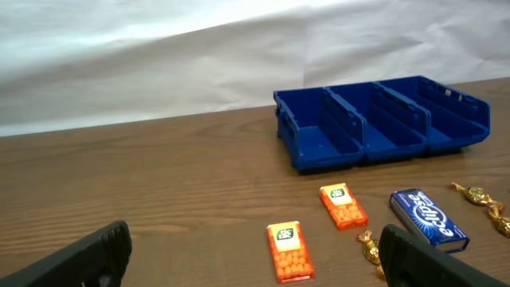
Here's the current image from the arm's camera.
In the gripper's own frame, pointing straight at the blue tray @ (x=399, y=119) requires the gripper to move down.
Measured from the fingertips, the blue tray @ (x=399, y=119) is 16.6 inches away.
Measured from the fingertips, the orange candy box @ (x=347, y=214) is 9.8 inches away.
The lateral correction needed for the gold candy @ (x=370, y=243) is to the right.
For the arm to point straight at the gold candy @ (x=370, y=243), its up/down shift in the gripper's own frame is 5.7 inches down.
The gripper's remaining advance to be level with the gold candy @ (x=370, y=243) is 5.4 inches.
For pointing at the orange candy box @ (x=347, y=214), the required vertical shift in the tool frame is down.
